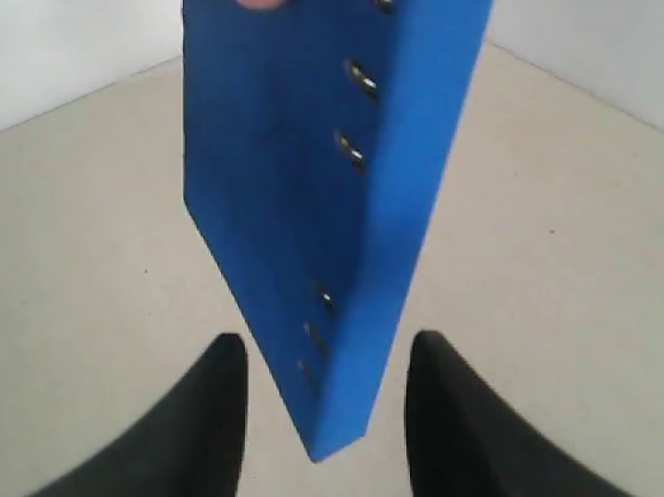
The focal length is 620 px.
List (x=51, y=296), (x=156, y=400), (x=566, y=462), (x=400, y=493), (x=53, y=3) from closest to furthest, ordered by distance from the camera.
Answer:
(x=566, y=462) < (x=400, y=493) < (x=156, y=400) < (x=51, y=296) < (x=53, y=3)

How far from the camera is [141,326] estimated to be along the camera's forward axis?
1.518 feet

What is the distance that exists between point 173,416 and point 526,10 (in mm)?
563

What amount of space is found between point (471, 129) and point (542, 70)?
0.10 m

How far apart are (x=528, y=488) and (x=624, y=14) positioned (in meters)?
0.49

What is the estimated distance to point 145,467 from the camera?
0.246 ft

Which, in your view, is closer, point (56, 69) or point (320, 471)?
point (320, 471)

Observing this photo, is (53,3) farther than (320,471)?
Yes

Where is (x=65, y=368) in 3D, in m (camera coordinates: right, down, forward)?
(-0.188, 0.084, 0.449)

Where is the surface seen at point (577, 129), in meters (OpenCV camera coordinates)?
(0.206, -0.100, 0.525)

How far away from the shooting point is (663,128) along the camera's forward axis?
49.6cm

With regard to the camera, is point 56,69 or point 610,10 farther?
point 56,69

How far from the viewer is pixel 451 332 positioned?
16.13 inches

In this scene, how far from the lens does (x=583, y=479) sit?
73mm

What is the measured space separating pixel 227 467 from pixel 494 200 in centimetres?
41.3

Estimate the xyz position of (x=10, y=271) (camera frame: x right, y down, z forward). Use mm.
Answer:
(-272, 19, 535)

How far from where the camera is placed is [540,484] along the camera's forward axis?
71 millimetres

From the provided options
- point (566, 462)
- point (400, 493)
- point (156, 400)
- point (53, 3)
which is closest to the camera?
point (566, 462)

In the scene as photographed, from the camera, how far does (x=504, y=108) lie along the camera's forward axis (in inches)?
22.30

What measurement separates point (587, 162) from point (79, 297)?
1.361ft

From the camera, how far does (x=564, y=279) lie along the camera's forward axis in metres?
0.42

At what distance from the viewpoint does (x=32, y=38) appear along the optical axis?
62.5 cm

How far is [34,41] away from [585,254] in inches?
21.96
